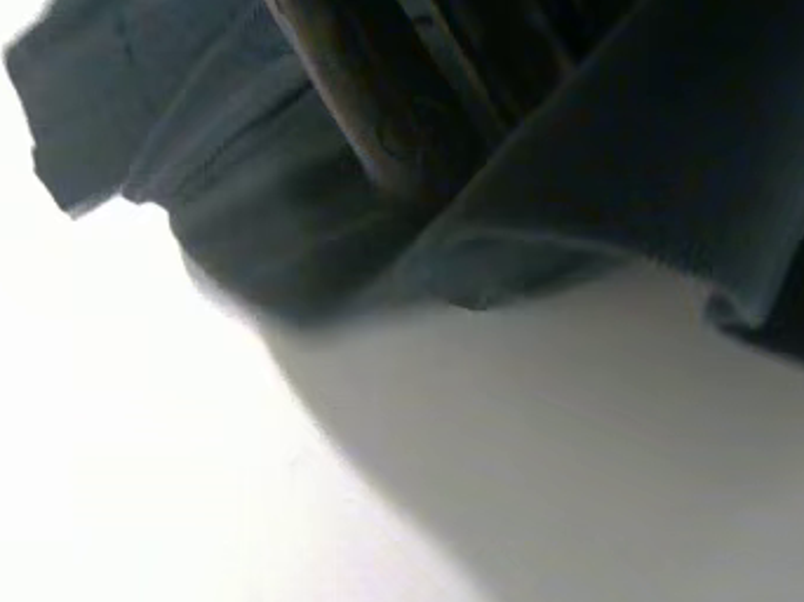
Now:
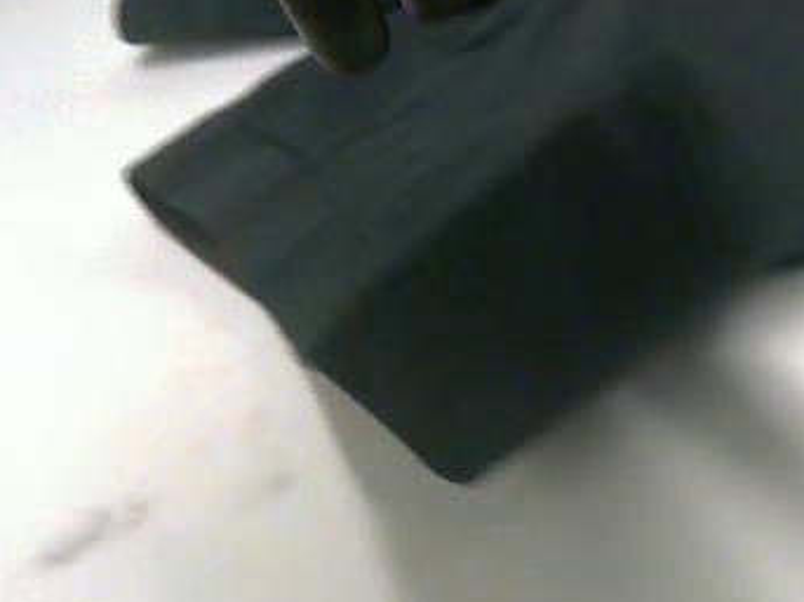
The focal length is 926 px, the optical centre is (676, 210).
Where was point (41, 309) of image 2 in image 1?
out of view
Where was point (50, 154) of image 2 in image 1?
out of view
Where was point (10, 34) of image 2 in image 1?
out of view
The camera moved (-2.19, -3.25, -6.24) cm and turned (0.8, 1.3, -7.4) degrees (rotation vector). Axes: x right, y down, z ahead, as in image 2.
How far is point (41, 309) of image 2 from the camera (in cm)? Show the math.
In image 1: out of view, so can't triangulate
Depth ≈ 29.7 cm
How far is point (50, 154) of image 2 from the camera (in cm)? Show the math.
In image 1: out of view, so can't triangulate
Depth ≈ 37.2 cm
